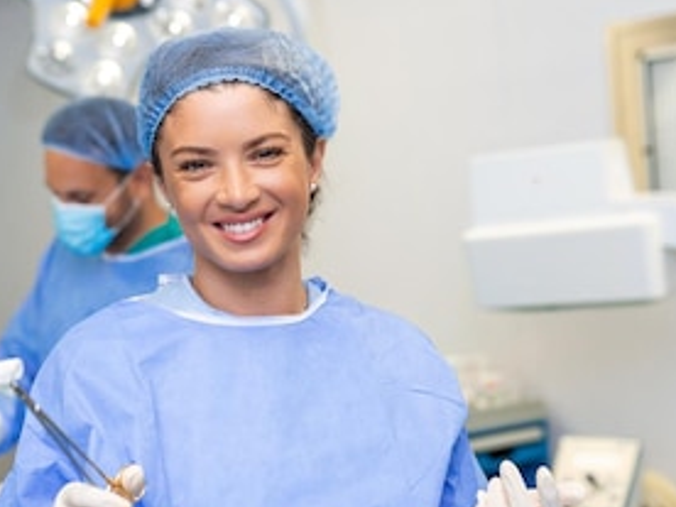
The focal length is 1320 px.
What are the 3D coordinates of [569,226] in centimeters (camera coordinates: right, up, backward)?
(44, 5, -255)

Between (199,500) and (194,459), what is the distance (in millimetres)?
40

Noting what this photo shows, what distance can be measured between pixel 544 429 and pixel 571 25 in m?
1.05

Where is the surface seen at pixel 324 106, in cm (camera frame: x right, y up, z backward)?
(-1, 16, -140)

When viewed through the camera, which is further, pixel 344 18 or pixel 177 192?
pixel 344 18

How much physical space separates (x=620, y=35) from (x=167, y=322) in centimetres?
226

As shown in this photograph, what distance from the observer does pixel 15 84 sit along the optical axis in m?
4.40

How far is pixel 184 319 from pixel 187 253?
1.27m

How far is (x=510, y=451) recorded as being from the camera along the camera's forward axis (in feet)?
11.0

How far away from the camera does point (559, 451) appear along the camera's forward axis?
321cm

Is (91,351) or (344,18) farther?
(344,18)

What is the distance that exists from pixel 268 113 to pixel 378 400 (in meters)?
0.31

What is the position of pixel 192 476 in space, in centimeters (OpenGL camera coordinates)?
(-14, -21, -124)

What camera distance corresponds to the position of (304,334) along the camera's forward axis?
4.50 feet

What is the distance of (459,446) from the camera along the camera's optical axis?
1.39 meters

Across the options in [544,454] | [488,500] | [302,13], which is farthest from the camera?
[544,454]

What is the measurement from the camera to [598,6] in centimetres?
338

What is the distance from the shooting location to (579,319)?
11.3ft

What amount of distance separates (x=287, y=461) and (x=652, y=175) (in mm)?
2253

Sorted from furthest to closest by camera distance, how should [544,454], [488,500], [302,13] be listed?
1. [544,454]
2. [302,13]
3. [488,500]

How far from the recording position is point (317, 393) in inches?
52.3

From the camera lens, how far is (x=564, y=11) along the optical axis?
11.3 ft
